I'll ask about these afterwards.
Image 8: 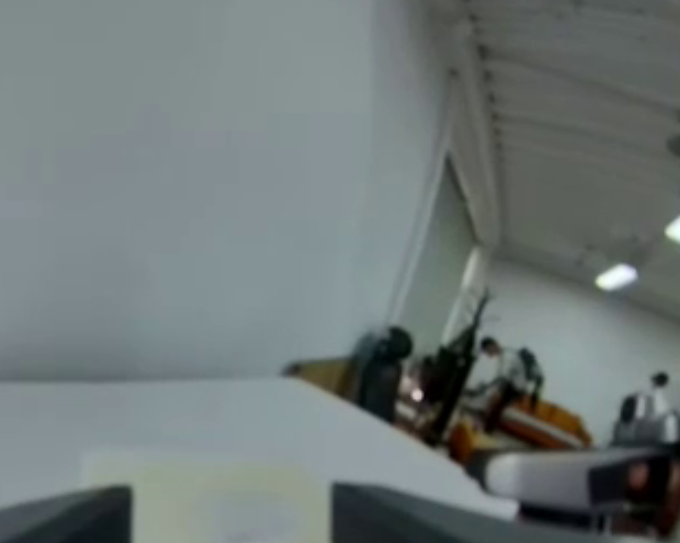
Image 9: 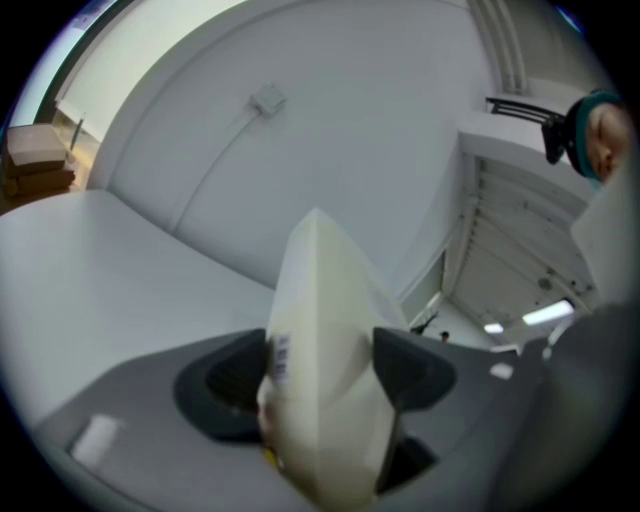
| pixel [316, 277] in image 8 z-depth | 1.090 m |
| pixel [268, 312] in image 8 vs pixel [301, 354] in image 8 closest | Pixel [268, 312] in image 8 |
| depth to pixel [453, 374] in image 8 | 3.085 m |
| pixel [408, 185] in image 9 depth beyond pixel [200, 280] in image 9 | 0.424 m |
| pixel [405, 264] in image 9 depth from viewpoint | 1.224 m |
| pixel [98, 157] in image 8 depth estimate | 0.431 m |
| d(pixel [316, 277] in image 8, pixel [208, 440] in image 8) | 0.732 m |
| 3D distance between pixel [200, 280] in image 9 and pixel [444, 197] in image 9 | 1.618 m |
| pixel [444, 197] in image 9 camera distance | 1.027 m |
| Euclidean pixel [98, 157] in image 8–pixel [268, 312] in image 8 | 0.599 m |
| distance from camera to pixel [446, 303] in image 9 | 3.580 m |
